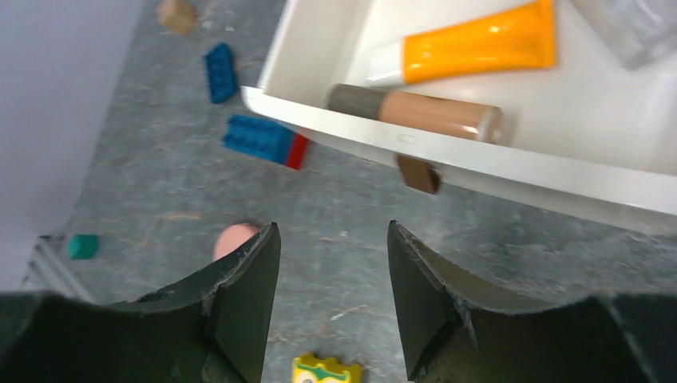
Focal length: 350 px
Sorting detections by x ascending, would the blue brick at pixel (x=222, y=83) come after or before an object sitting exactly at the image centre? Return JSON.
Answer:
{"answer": "before"}
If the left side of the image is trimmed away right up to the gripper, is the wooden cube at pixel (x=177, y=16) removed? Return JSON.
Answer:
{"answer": "yes"}
